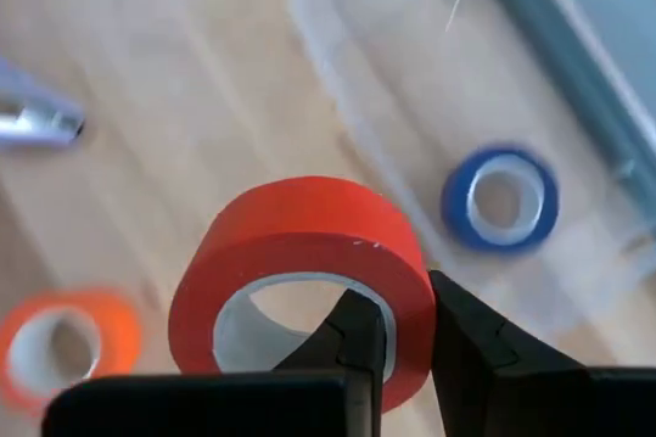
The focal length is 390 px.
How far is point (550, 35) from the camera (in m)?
0.238
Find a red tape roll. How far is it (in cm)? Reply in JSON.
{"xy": [307, 228], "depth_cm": 8.1}
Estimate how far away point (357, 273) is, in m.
0.084
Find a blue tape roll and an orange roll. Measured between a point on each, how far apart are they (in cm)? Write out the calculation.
Blue tape roll: at (493, 161), depth ≈ 21.7 cm
Orange roll: at (93, 308), depth ≈ 20.3 cm
Gap in the image plane ≈ 22.7 cm
Depth gap = 21.7 − 20.3 = 1.4 cm
Straight-line distance = √(gap in the image plane² + depth gap²) = √(22.7² + 1.4²) = 22.7 cm
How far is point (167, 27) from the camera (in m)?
0.242
